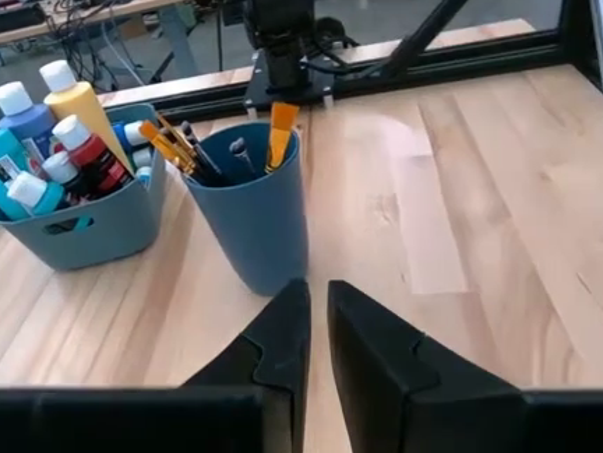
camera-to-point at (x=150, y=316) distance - 14.9 in
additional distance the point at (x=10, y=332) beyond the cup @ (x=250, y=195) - 4.1 in
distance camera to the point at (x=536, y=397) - 1.4 in
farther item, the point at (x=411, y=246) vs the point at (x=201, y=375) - the point at (x=411, y=246)
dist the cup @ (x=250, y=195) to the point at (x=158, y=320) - 6.2 in
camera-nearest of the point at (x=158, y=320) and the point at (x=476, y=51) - the point at (x=158, y=320)
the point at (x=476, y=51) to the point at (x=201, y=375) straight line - 26.1 in
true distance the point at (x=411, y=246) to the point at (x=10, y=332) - 14.4 in
